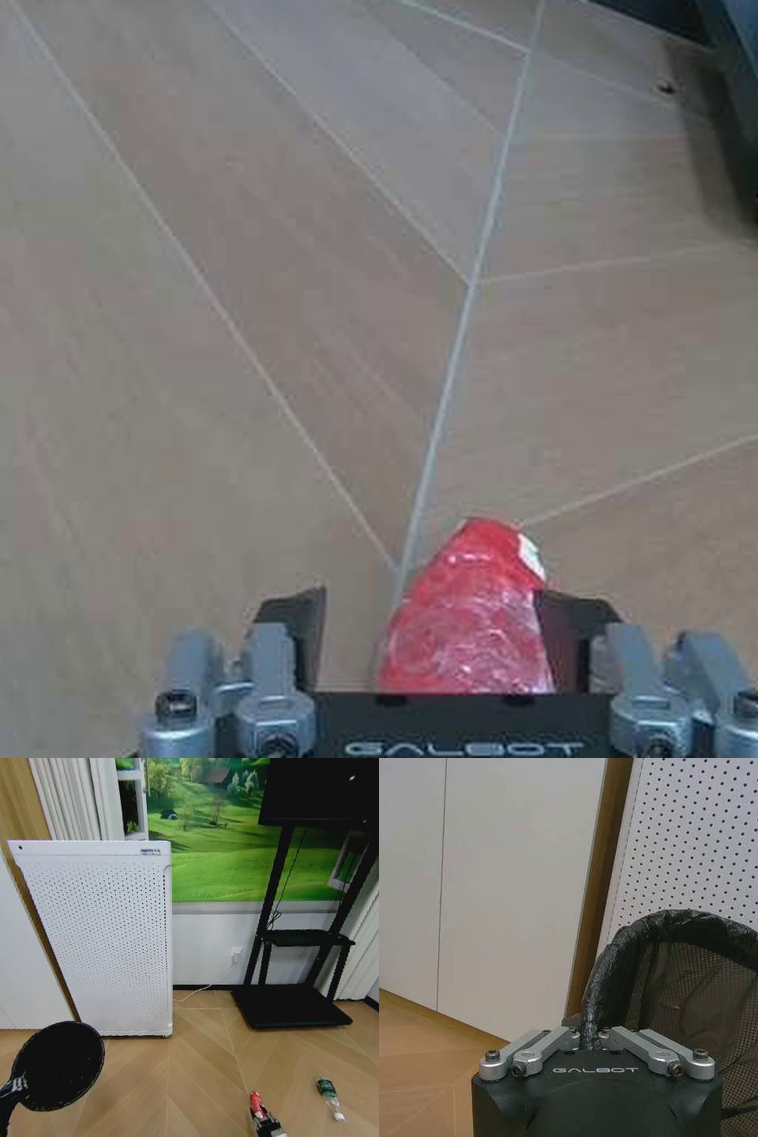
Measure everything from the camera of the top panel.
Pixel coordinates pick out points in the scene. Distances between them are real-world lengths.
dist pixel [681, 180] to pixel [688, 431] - 0.292 m
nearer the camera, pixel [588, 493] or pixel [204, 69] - pixel [588, 493]
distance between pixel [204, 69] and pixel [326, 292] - 0.216 m
